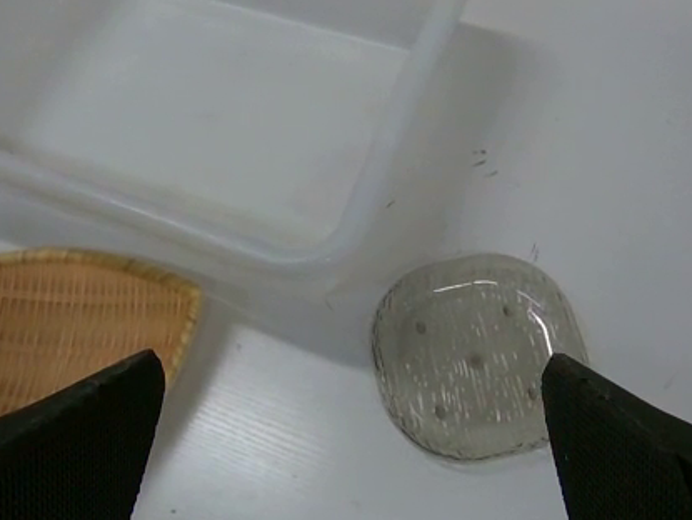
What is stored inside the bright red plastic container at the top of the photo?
Nothing visible; the container is white, not red.
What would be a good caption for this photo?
A robot gripper hovers over a tabletop with a plastic container, a woven basket and a clear dish.
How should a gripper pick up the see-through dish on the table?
Grip it gently by the rim and lift slowly, as it may be slippery or breakable.
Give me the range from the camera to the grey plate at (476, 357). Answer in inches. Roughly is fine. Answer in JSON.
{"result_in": 18}
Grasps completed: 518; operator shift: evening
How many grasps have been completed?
518 grasps
